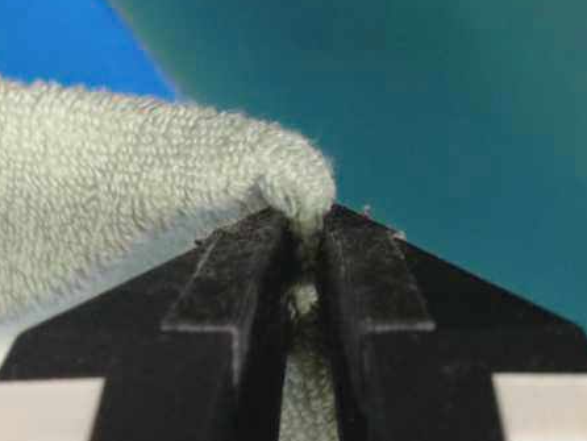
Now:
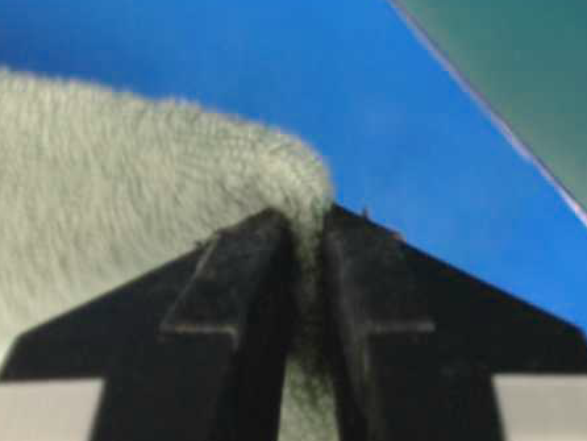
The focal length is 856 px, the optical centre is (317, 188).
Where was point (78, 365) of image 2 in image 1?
on the gripper
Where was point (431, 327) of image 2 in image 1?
on the gripper
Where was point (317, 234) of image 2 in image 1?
on the gripper
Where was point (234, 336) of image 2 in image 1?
on the gripper
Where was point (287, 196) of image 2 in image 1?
moved
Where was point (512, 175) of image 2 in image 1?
hidden
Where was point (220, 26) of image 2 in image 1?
hidden
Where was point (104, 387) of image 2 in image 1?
on the gripper
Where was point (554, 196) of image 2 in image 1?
hidden
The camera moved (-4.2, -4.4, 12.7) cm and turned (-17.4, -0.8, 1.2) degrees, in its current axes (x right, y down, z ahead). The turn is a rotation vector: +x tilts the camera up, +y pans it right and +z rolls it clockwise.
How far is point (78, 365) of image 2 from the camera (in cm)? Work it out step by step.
In image 1: it moves with the camera, so can't triangulate
Depth by eye ~ 8.2 cm
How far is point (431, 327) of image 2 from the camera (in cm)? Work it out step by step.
In image 1: it moves with the camera, so can't triangulate
Depth by eye ~ 9.2 cm
